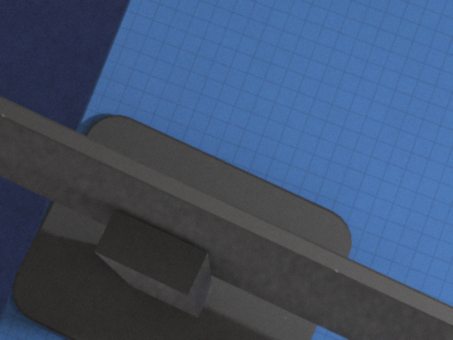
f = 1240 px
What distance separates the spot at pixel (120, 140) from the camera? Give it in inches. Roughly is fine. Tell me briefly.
37in, roughly.
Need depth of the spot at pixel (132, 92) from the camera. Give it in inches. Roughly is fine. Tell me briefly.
About 38in.
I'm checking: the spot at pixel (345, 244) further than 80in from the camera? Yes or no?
No
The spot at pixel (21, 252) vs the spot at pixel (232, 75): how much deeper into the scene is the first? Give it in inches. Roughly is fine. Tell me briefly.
32in farther.
